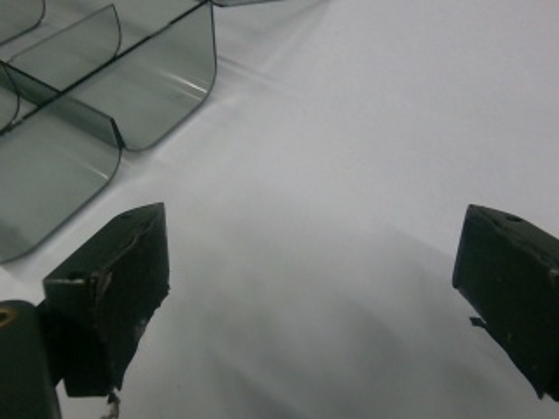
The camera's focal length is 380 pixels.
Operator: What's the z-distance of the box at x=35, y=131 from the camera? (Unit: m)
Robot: 0.160 m
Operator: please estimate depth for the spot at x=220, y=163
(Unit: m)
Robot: 0.158 m
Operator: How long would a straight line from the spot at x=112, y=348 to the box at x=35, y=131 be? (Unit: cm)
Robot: 13.3 cm
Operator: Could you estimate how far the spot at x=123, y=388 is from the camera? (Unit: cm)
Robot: 10.6 cm
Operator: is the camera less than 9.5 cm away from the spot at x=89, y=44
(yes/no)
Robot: no
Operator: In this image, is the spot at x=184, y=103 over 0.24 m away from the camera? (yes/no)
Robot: no
